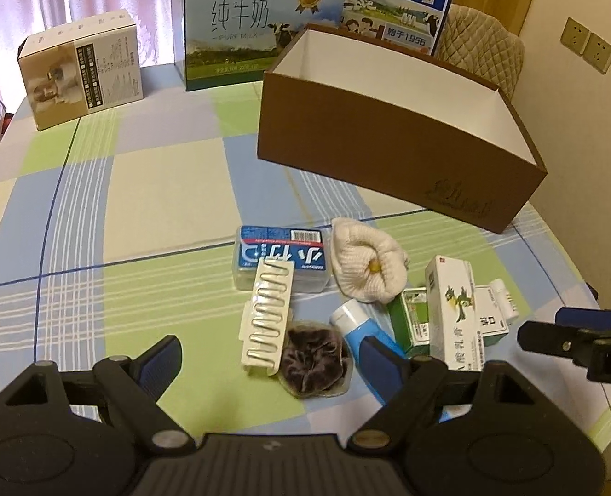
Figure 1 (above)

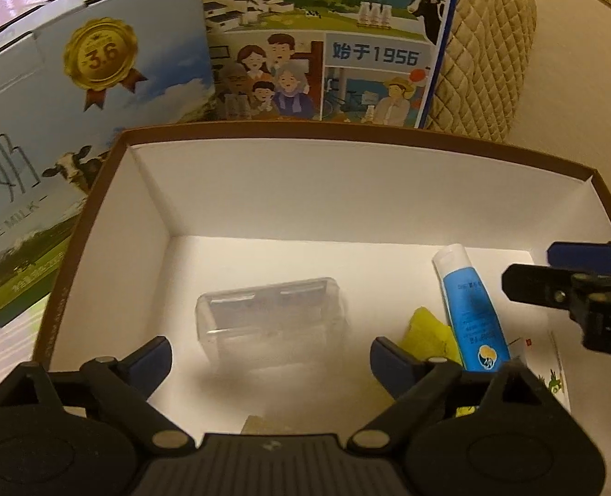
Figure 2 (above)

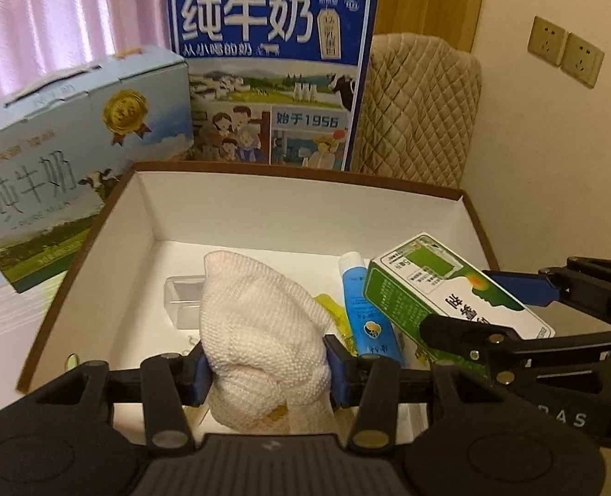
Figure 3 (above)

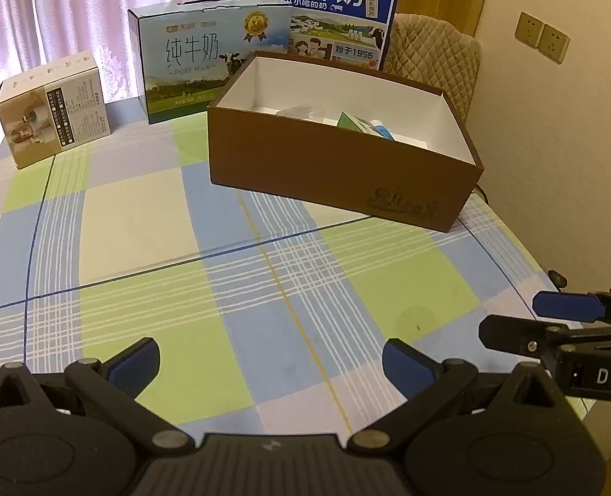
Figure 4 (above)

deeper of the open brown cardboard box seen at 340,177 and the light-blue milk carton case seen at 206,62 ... The light-blue milk carton case
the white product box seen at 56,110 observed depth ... 40.2 cm
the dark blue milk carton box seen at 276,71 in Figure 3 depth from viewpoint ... 35.4 cm
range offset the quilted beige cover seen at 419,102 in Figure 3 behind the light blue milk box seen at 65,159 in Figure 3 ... 31.5 cm
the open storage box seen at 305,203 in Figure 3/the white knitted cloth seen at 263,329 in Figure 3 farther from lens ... The open storage box
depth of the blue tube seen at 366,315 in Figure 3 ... 32.8 cm
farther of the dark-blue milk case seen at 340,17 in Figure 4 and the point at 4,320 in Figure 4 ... The dark-blue milk case seen at 340,17 in Figure 4
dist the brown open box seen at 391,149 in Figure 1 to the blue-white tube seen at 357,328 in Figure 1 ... 20.3 cm
